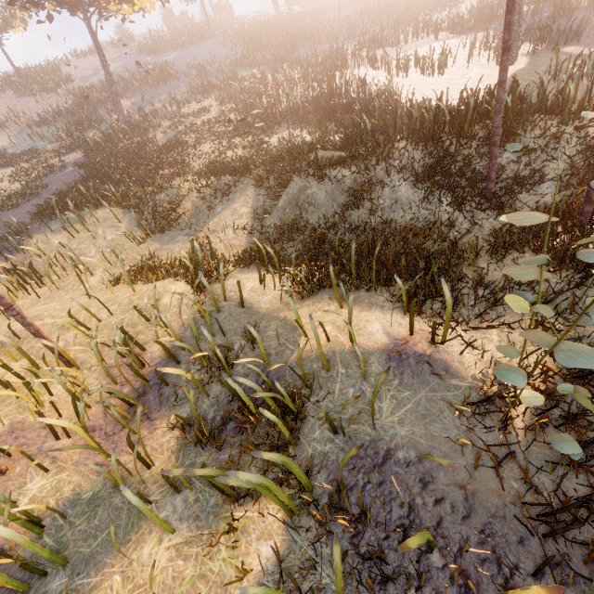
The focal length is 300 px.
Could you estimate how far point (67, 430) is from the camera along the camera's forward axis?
4.88 meters

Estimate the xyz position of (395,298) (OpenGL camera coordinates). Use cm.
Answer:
(152, -2, -457)

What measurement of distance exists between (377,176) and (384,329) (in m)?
5.59

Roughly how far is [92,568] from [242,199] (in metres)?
10.2

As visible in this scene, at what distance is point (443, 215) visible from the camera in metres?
7.42

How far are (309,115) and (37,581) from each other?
1849 centimetres

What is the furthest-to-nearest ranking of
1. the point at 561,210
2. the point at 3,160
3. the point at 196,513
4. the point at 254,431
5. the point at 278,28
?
1. the point at 278,28
2. the point at 3,160
3. the point at 561,210
4. the point at 254,431
5. the point at 196,513

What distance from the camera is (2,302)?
198 inches

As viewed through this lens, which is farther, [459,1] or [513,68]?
[459,1]

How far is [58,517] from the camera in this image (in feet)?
12.6

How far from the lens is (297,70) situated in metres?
22.0

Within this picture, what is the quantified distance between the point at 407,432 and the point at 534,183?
710 centimetres

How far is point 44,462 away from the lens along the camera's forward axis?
4.45 m

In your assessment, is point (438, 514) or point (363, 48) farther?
point (363, 48)

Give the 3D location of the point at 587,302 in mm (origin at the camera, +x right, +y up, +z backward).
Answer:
(2300, -40, -2355)

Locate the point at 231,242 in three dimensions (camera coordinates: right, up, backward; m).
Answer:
(-2.15, 1.79, -9.78)

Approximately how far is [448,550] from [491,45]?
24.1 meters

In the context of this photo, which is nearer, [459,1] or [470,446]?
[470,446]

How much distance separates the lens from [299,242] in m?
8.63

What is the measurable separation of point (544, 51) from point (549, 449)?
69.9ft

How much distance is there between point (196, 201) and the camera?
1101 centimetres

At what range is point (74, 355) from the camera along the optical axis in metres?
6.25

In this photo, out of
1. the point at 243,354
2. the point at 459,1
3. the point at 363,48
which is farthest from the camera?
the point at 459,1
